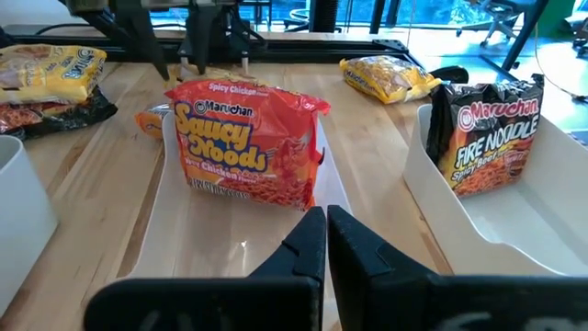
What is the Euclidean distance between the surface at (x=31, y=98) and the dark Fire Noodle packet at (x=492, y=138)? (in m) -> approximately 0.491 m
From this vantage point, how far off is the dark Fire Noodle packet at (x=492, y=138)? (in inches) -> approximately 11.2 in
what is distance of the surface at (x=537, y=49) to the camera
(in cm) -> approximately 337.4 cm
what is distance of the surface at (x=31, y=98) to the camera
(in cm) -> approximately 33.1 cm
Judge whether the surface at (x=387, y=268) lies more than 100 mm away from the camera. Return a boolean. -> false
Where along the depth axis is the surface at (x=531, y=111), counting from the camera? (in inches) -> approximately 11.3 in
